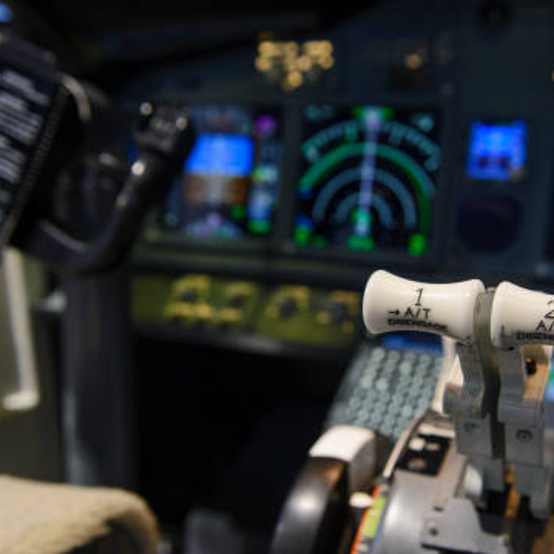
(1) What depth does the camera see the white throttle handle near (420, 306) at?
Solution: Looks like 62 centimetres.
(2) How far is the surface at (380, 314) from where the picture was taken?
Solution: The camera is 64 centimetres from the surface at (380, 314).
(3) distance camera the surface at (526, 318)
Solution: 60 centimetres, roughly.
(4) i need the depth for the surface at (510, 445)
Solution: It's 68 centimetres away.
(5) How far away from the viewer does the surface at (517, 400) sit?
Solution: The camera is 65 centimetres from the surface at (517, 400).
